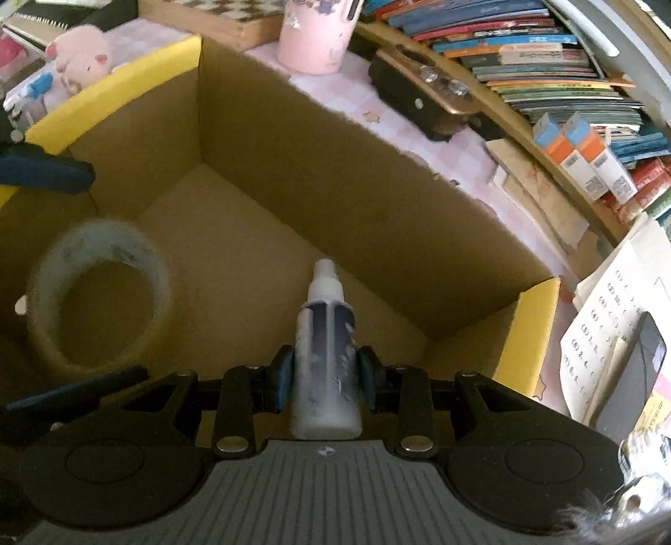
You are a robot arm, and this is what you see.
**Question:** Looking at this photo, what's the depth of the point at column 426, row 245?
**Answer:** 15.3 cm

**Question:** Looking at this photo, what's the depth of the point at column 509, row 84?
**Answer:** 34.4 cm

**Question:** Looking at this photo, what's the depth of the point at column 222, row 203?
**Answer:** 22.0 cm

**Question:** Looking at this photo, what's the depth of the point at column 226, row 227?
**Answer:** 21.4 cm

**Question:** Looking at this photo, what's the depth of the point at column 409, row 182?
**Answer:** 13.3 cm

